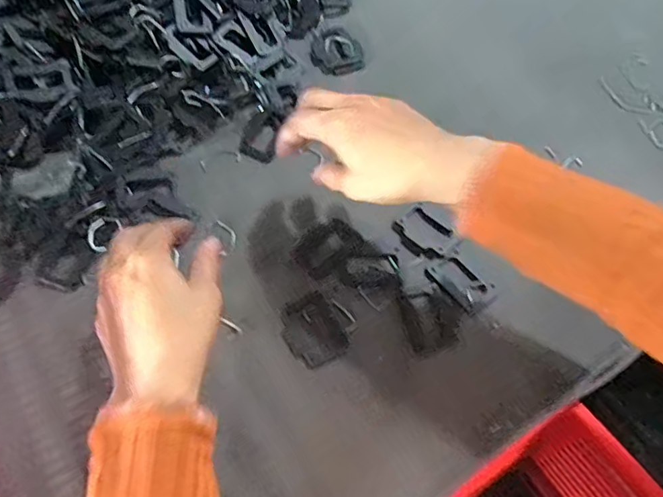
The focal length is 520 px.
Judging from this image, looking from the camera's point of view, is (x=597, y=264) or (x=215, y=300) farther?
(x=215, y=300)

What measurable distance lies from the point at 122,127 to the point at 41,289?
0.501 feet

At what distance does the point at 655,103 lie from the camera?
48.5 cm

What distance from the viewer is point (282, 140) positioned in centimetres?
37.2

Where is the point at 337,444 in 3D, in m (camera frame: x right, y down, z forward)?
(0.004, 0.132, 0.347)

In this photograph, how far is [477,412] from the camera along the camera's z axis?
0.355 meters

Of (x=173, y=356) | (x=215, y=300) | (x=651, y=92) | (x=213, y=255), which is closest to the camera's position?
(x=173, y=356)

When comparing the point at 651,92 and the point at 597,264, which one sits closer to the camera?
the point at 597,264

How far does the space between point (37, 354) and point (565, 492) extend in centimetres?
44.3

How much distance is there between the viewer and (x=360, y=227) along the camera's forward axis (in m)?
0.423

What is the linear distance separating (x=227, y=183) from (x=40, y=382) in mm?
209

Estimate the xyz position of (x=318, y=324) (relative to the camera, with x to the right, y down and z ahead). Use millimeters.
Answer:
(-10, 57, 385)

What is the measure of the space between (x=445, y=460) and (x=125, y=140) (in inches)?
14.29

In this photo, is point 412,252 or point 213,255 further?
point 412,252

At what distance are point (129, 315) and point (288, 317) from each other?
0.131 meters

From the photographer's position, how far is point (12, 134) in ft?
1.466

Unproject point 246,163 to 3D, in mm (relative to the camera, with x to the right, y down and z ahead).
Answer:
(-76, -75, 455)

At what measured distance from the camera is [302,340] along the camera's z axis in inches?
14.94

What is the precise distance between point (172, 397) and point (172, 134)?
273 mm

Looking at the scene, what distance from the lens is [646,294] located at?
0.268 metres

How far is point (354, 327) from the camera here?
0.384 meters

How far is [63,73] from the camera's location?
0.464 m

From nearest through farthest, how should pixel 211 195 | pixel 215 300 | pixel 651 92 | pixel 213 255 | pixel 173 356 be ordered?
pixel 173 356 → pixel 215 300 → pixel 213 255 → pixel 211 195 → pixel 651 92
